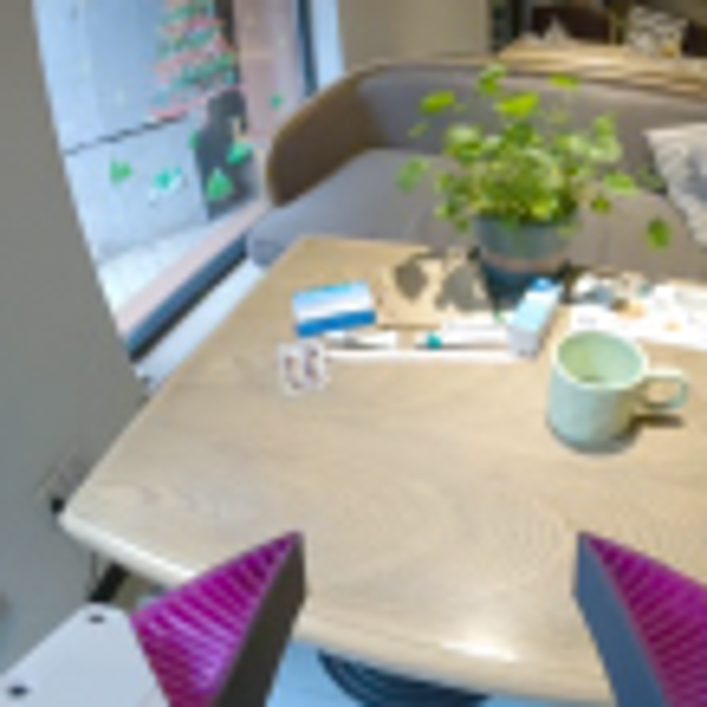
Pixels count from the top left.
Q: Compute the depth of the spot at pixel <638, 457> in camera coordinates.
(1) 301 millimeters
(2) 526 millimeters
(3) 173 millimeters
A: 2
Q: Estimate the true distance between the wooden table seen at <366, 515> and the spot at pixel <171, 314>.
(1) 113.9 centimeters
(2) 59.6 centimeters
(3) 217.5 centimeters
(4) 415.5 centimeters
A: 1
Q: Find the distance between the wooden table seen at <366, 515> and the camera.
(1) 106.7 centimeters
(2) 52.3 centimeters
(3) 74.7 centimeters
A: 2
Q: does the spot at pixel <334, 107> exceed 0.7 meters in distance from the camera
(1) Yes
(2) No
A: 1
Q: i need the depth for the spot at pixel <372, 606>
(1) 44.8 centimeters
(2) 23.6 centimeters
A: 1
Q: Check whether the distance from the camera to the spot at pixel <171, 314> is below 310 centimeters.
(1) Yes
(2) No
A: 1
